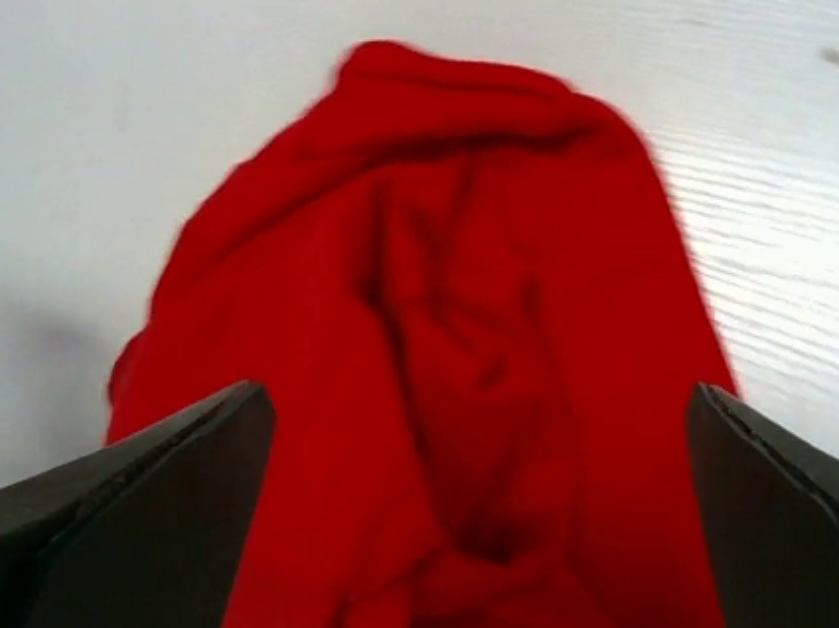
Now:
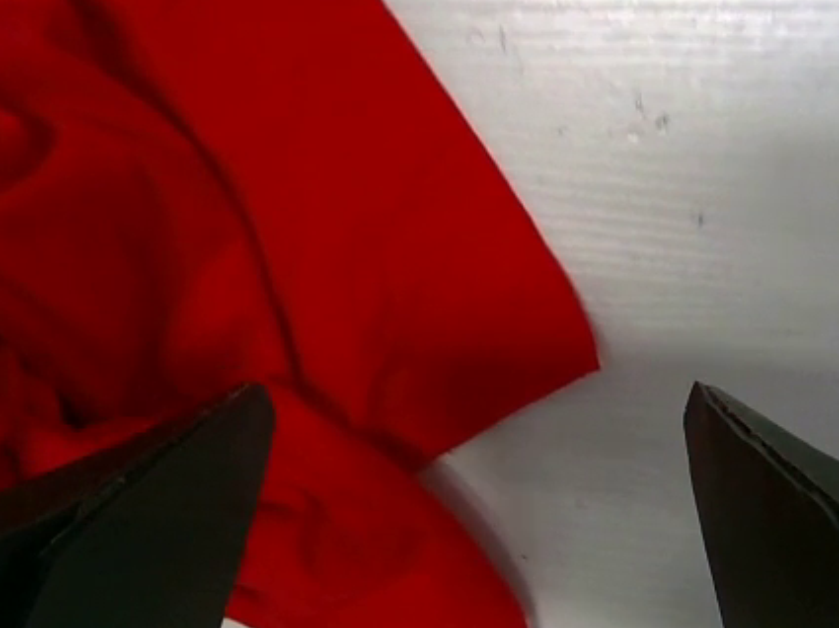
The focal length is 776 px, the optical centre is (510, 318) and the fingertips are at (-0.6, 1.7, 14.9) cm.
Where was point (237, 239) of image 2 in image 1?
[570, 456]
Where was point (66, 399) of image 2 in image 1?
[448, 530]
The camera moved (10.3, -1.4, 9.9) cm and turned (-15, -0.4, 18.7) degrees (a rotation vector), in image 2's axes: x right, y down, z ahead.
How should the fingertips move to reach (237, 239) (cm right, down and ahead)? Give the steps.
Match in image 1: (570, 456)
Lens distortion: small
Corrected for the turn = (570, 456) rotated by (15, 0.4, -18.7) degrees = (583, 228)
Parallax in x = 583 - 237 = 346 px
Pixels from centre = 583 - 510 = 73 px
Depth = (focal length × move right - pixels from centre × move ahead) / parallax = (776 × 10.3 - 73 × 9.9) / 346 = (7992.8 - 722.7) / 346 = 7270.1 / 346 = 21.0 cm
Right of the camera = (x - centre x) × depth / focal length = (237 - 510) × 21.0 / 776 = -7.4 cm
Down from the camera = (y - centre y) × depth / focal length = (239 - 318) × 21.0 / 776 = -2.1 cm
From the fingertips = (right, down, depth) - fingertips = (-7.4, -2.1, 21.0) - (-0.6, 1.7, 14.9) = (-6.8, -3.8, 6.1) cm
Between the fingers? no
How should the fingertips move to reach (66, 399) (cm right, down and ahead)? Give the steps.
Match in image 1: (448, 530)
Lens distortion: small
Corrected for the turn = (448, 530) rotated by (15, 0.4, -18.7) degrees = (492, 333)
Parallax in x = 492 - 66 = 426 px
Pixels from centre = 492 - 510 = -18 px
Depth = (focal length × move right - pixels from centre × move ahead) / parallax = (776 × 10.3 - (-18) × 9.9) / 426 = (7992.8 - (-178.2)) / 426 = 8171 / 426 = 19.2 cm
Right of the camera = (x - centre x) × depth / focal length = (66 - 510) × 19.2 / 776 = -11.0 cm
Down from the camera = (y - centre y) × depth / focal length = (399 - 318) × 19.2 / 776 = 2.0 cm
From the fingertips = (right, down, depth) - fingertips = (-11.0, 2.0, 19.2) - (-0.6, 1.7, 14.9) = (-10.4, 0.3, 4.3) cm
Between the fingers? no
